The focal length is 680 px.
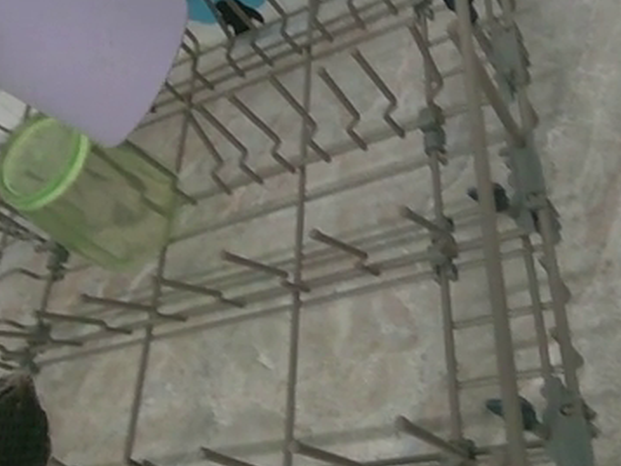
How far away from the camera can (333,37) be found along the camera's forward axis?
1.696 feet

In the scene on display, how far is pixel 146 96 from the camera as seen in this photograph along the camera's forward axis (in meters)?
0.31

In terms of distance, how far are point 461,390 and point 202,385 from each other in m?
0.17

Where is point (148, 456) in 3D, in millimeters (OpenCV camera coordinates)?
(-98, 135, 437)

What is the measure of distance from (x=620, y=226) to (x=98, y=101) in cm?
26.0

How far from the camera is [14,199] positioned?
402 millimetres

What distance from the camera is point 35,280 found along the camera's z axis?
0.59 m

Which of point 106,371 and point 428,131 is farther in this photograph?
point 106,371

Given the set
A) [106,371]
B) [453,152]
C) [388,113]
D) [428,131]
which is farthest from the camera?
[106,371]

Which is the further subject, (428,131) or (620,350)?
(428,131)

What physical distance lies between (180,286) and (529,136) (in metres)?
0.26

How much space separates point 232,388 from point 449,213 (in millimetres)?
168

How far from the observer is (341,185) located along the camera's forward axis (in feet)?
1.47

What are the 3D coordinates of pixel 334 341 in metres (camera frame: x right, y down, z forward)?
(0.015, 0.062, 0.401)

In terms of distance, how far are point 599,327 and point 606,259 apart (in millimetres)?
35

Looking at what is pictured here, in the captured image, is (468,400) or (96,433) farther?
(96,433)

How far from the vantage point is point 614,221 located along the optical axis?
339 millimetres

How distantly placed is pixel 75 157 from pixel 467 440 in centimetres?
25.8

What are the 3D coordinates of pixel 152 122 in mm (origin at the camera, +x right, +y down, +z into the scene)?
(-139, -98, 604)

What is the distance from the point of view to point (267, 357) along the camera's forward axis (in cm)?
42.2

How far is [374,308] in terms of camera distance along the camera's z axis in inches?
15.57

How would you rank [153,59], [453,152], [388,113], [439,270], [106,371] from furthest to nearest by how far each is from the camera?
[106,371] > [388,113] > [453,152] > [439,270] > [153,59]

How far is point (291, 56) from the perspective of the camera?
1.801ft
